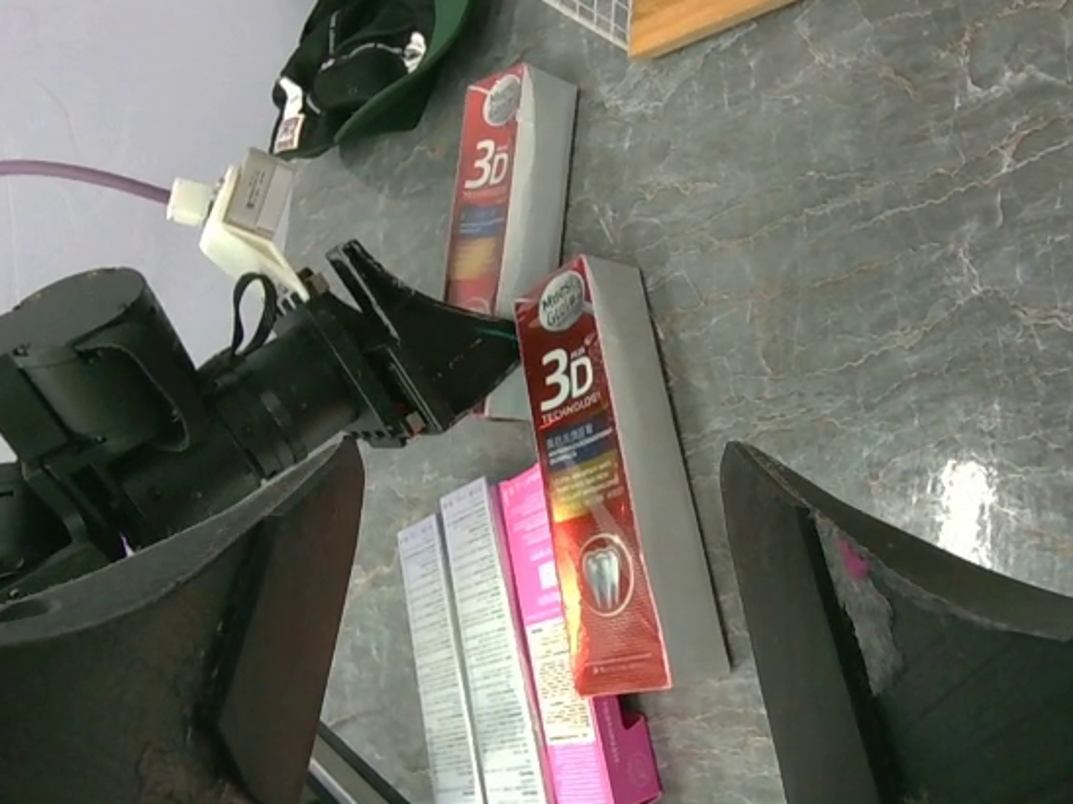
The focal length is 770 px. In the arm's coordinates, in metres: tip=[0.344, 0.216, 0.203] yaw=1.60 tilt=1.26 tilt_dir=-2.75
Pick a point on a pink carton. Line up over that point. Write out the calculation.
Pink carton: at (601, 759)
Spot straight below the gripper: (936, 493)
Offset right in the image ≈ -0.142 m
Offset up in the image ≈ -0.109 m
Image right, in the arm's axes = (cos(yaw), sin(yaw)) = (cos(1.60), sin(1.60)) = (-0.029, 1.000)
Image up, in the arm's axes = (-sin(yaw), cos(yaw)) = (-1.000, -0.029)
Move = offset right × image right + offset up × image up = -0.142 × (-0.029, 1.000) + (-0.109) × (-1.000, -0.029) = (0.113, -0.139) m
Goal = tip + move = (0.344, 0.216) + (0.113, -0.139) = (0.457, 0.077) m
Distance to move = √(0.113² + (-0.139)²) = 0.179 m
Already lined up (within 0.02 m)? 0.179 ≥ 0.02, so no
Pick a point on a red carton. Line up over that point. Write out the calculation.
Red carton: at (636, 587)
Spot straight below the gripper: (936, 493)
Offset right in the image ≈ -0.110 m
Offset up in the image ≈ -0.035 m
Image right, in the arm's axes = (cos(yaw), sin(yaw)) = (cos(1.60), sin(1.60)) = (-0.029, 1.000)
Image up, in the arm's axes = (-sin(yaw), cos(yaw)) = (-1.000, -0.029)
Move = offset right × image right + offset up × image up = -0.110 × (-0.029, 1.000) + (-0.035) × (-1.000, -0.029) = (0.038, -0.109) m
Goal = tip + move = (0.344, 0.216) + (0.038, -0.109) = (0.382, 0.107) m
Distance to move = √(0.038² + (-0.109)²) = 0.115 m
Already lined up (within 0.02 m)? 0.115 ≥ 0.02, so no
